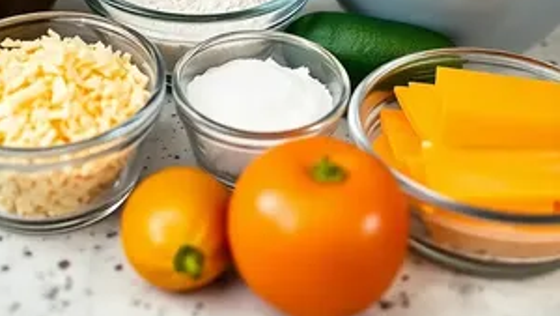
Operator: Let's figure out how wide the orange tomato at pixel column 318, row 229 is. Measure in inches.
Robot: 2.9
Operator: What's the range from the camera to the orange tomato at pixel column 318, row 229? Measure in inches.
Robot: 28.2
